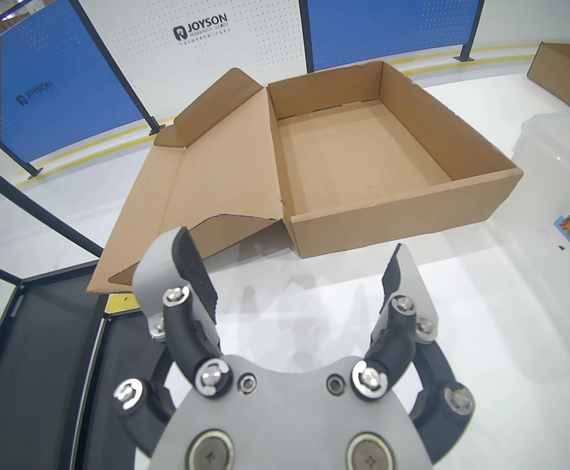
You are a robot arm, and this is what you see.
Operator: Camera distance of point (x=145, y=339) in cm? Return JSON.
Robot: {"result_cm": 20.8}
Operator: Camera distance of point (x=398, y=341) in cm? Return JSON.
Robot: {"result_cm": 6.8}
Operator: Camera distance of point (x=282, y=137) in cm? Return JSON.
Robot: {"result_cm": 37.3}
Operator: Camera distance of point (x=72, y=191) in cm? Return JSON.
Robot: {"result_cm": 162.7}
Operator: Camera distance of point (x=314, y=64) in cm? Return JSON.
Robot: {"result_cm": 173.0}
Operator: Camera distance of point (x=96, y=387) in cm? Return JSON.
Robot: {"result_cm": 19.1}
